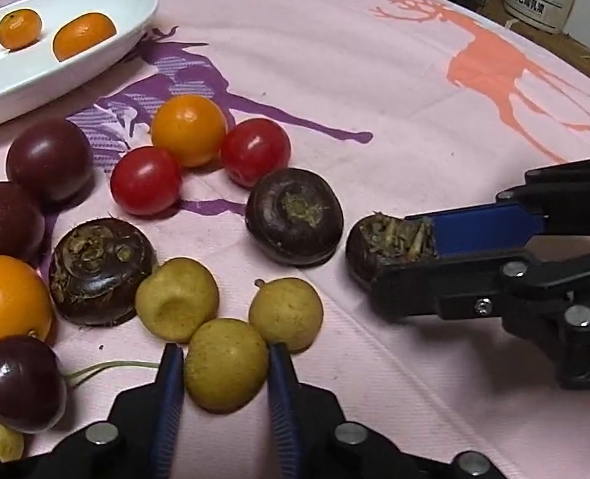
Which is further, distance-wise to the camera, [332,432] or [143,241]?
[143,241]

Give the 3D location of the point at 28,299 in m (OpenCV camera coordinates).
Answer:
(-0.084, 0.019, 0.110)

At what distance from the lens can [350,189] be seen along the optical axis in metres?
0.188

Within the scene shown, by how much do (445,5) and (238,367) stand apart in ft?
1.413

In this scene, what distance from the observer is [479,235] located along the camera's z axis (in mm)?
147

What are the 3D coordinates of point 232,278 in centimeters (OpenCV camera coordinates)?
(-2.4, 1.5, 15.2)

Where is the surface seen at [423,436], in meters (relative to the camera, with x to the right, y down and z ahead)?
(0.044, 0.062, 0.117)

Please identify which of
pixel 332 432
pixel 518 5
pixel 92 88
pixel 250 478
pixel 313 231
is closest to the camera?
pixel 332 432

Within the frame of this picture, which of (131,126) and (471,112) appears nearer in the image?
(131,126)

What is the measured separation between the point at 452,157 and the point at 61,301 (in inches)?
7.85

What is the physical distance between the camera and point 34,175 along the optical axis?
147 mm

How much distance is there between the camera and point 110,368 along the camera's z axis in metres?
0.123

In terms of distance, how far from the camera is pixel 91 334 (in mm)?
130

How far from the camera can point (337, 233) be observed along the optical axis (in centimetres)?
15.5

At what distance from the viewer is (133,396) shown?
8.7cm

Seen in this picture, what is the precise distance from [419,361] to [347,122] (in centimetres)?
13.9

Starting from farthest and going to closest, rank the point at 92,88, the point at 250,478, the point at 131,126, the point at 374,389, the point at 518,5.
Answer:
the point at 518,5 > the point at 92,88 > the point at 131,126 > the point at 374,389 > the point at 250,478

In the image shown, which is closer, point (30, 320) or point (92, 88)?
point (30, 320)

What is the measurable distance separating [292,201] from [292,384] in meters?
0.071

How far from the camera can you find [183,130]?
16.8 cm

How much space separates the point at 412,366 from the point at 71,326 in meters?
0.123

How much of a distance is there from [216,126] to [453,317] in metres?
0.125

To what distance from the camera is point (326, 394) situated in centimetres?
9.3
